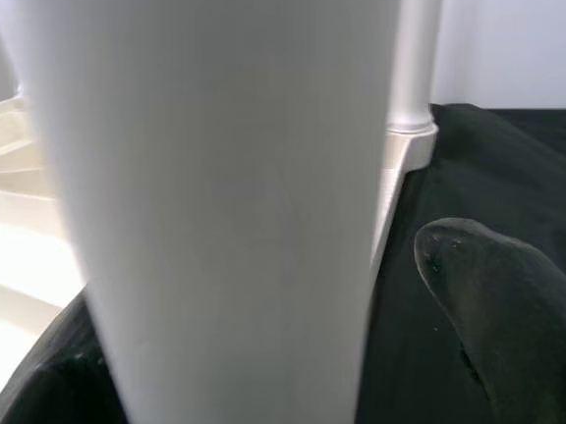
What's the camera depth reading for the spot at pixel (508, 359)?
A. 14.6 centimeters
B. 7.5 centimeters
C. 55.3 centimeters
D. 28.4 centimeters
B. 7.5 centimeters
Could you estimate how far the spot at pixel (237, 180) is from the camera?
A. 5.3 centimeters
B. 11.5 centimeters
A. 5.3 centimeters
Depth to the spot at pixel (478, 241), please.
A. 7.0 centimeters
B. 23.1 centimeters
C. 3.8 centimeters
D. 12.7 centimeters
A. 7.0 centimeters
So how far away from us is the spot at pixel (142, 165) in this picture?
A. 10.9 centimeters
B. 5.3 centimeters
B. 5.3 centimeters
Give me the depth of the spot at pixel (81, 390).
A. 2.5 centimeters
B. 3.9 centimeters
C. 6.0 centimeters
C. 6.0 centimeters
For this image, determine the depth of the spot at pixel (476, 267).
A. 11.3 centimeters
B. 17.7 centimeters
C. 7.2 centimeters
C. 7.2 centimeters
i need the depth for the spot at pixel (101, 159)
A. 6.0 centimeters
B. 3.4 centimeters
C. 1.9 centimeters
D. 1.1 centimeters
A. 6.0 centimeters
